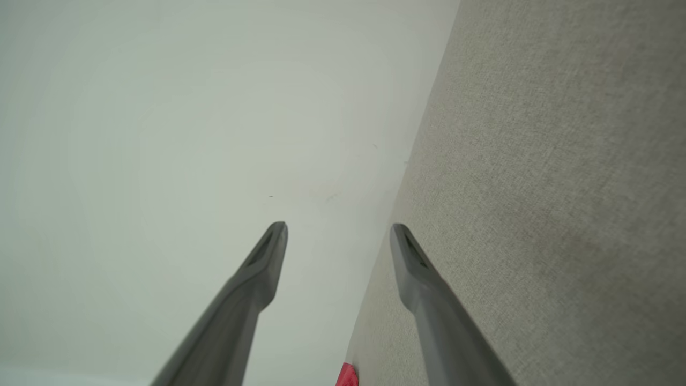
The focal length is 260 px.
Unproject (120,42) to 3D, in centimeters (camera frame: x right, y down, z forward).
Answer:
(-44.0, -30.5, 51.2)

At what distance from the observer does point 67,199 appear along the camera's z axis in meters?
0.667

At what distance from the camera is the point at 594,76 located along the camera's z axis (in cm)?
11.8

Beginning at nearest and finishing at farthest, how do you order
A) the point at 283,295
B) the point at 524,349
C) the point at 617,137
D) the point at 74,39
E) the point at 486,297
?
the point at 617,137 < the point at 524,349 < the point at 486,297 < the point at 74,39 < the point at 283,295

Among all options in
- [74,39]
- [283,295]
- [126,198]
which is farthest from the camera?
[283,295]

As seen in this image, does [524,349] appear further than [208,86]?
No

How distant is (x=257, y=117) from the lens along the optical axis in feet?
1.916

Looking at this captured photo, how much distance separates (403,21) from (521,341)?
0.551m

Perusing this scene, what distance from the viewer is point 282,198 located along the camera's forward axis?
2.232 feet

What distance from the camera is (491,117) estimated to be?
0.633 feet

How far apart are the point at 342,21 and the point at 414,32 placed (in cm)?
14.3

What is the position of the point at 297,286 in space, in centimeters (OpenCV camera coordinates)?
(-12.9, 29.5, 82.8)

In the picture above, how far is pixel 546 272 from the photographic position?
130 mm

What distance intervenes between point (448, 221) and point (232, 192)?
57.8cm

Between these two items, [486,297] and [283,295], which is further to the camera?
[283,295]

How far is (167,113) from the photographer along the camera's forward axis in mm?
579

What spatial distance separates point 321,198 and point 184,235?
1.321 feet

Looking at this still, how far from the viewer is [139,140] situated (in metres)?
0.606

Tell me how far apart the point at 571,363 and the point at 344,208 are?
1.952 ft

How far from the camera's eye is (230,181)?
65.7cm

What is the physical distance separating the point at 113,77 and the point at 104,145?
0.548 feet

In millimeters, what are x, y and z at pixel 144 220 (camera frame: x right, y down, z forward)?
(-524, 73, 703)

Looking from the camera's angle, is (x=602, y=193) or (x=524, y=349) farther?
(x=524, y=349)
